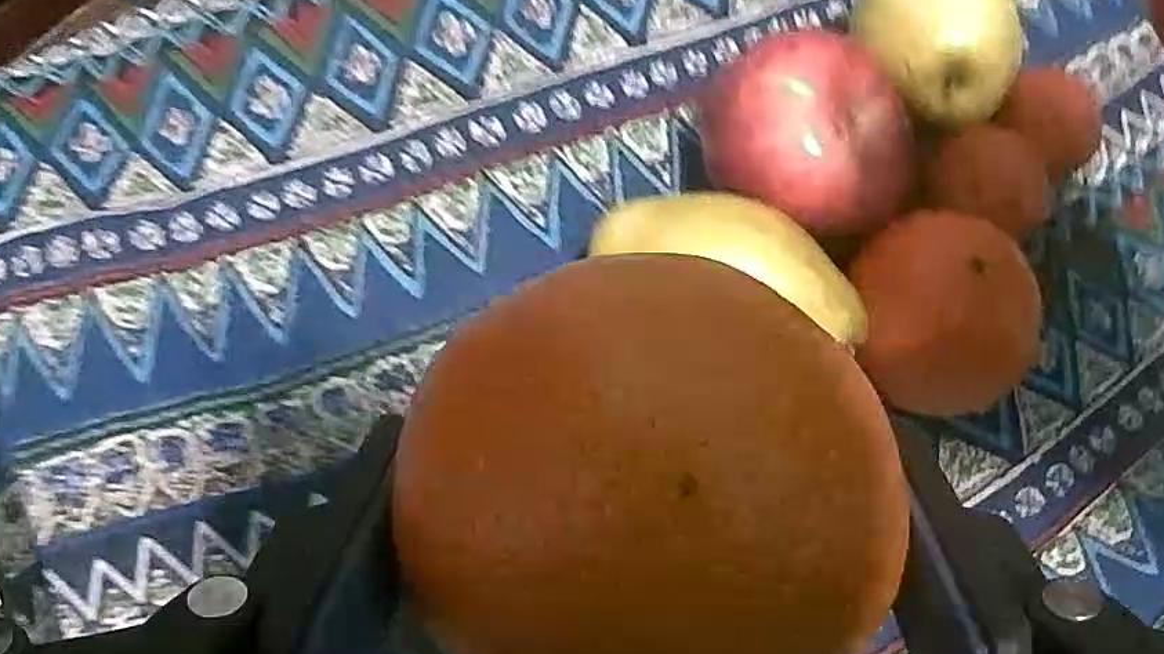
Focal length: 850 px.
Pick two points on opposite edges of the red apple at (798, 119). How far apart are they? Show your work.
Real size ≈ 7.2 cm
Edges: (716, 78), (915, 178)
Apparent size = √((915 − 716)² + (178 − 78)²) = 223 px
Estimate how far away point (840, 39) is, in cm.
26.4
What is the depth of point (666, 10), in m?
0.332
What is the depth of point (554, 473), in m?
0.076
